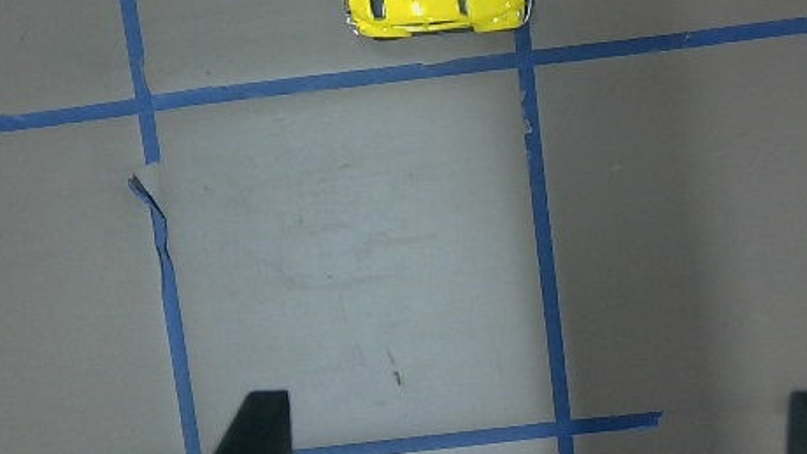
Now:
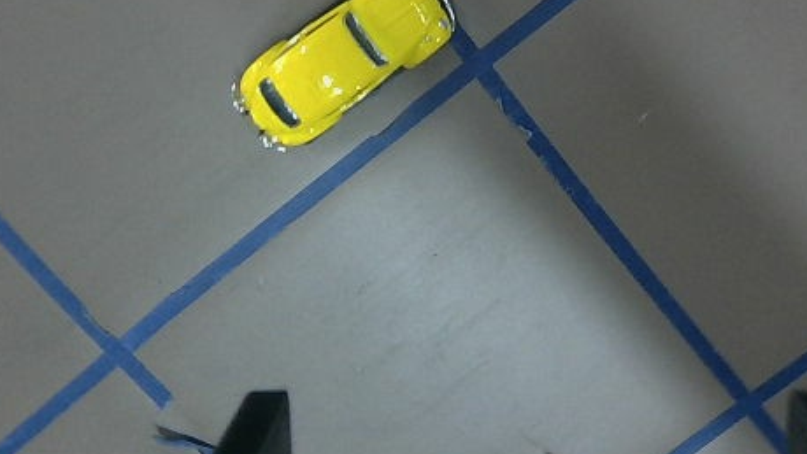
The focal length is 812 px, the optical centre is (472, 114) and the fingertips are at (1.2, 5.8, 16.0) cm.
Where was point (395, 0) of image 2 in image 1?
out of view
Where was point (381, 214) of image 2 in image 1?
[391, 122]
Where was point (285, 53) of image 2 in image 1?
out of view
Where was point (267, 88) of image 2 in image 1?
out of view
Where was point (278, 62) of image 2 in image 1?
out of view
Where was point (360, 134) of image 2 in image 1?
[414, 57]
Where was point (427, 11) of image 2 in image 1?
out of view
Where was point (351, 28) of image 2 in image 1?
out of view
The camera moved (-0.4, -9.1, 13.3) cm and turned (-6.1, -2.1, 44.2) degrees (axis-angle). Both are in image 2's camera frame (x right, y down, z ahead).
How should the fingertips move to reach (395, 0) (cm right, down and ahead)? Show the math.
In image 1: out of view, so can't triangulate
Depth by eye ≈ 34.4 cm
Right of the camera = (x - centre x) · depth / focal length = (395 - 472) · 34.4 / 812 = -3.3 cm
Down from the camera = (y - centre y) · depth / focal length = (0 - 114) · 34.4 / 812 = -4.8 cm
From the fingertips = (right, down, depth) - fingertips = (-3.3, -4.8, 34.4) - (1.2, 5.8, 16.0) = (-4.5, -10.6, 18.4) cm
Would closing now pinch that exact spot? no
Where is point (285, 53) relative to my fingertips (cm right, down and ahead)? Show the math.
In image 1: out of view, so can't triangulate
Depth by eye ≈ 34.5 cm
Right of the camera = (x - centre x) · depth / focal length = (285 - 472) · 34.5 / 812 = -7.9 cm
Down from the camera = (y - centre y) · depth / focal length = (53 - 114) · 34.5 / 812 = -2.6 cm
From the fingertips = (right, down, depth) - fingertips = (-7.9, -2.6, 34.5) - (1.2, 5.8, 16.0) = (-9.1, -8.4, 18.5) cm
Would closing now pinch that exact spot? no
